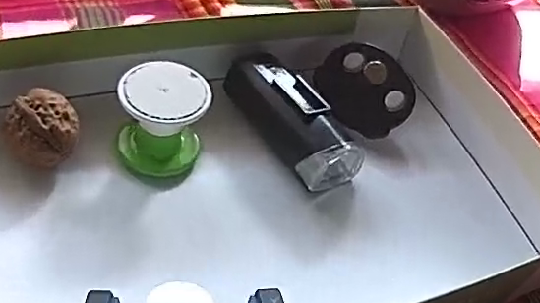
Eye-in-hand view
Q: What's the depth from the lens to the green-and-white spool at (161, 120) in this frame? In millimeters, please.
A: ~210 mm.
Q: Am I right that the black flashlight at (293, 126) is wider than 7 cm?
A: No.
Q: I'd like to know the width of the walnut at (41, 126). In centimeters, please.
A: ~2.8 cm.
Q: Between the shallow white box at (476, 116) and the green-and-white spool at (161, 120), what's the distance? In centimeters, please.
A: ~14.9 cm.
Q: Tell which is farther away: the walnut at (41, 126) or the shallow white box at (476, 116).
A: The shallow white box.
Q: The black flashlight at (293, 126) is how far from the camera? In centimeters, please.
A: ~23.3 cm.
